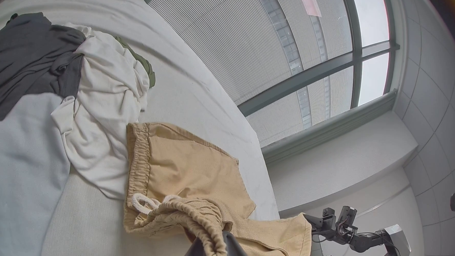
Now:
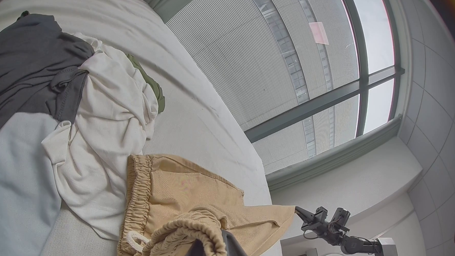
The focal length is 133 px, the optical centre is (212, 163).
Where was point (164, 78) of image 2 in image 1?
[152, 55]
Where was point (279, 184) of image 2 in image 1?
[275, 156]
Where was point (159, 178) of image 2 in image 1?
[157, 142]
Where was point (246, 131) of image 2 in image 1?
[240, 105]
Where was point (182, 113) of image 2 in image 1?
[173, 87]
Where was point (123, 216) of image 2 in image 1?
[127, 176]
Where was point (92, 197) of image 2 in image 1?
[97, 160]
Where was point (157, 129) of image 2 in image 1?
[150, 101]
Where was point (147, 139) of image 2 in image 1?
[142, 110]
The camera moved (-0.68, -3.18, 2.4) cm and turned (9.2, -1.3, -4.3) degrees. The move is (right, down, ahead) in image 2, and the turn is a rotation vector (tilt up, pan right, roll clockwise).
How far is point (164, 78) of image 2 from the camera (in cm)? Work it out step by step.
Same point in image 1: (152, 55)
Lens distortion: too large to triangulate
Estimated depth: about 36.5 cm
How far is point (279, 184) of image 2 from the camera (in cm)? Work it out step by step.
Same point in image 1: (275, 156)
Lens distortion: too large to triangulate
Estimated depth: about 178.6 cm
